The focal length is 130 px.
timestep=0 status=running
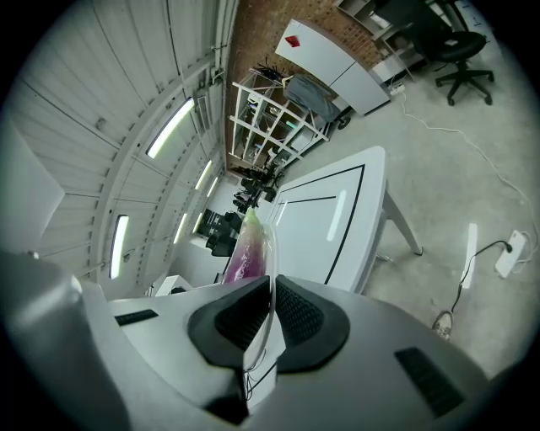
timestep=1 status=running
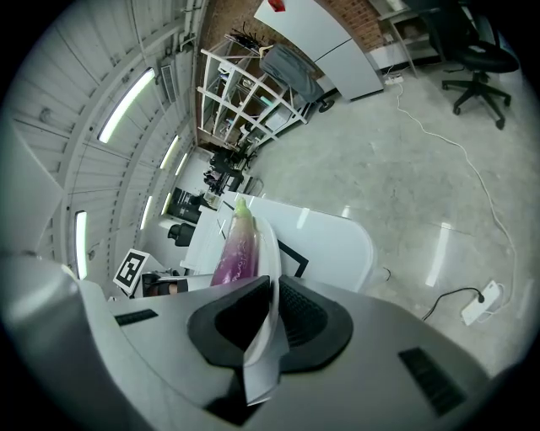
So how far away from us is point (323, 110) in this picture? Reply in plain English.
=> The range from the camera to point (323, 110) is 1.5 meters.
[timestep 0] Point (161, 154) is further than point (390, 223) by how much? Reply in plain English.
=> The depth of point (161, 154) minus the depth of point (390, 223) comes out to 1.3 meters.
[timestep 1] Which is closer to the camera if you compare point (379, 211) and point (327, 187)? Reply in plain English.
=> Between point (379, 211) and point (327, 187), the one that comes first in depth is point (379, 211).
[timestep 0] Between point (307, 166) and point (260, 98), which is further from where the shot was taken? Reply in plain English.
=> Ranking point (260, 98) and point (307, 166) by depth, the farther comes out as point (307, 166).
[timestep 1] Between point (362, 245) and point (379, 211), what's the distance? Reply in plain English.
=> Straight-line distance, point (362, 245) to point (379, 211): 0.8 meters.
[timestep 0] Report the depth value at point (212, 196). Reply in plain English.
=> The camera is separated from point (212, 196) by 4.4 meters.
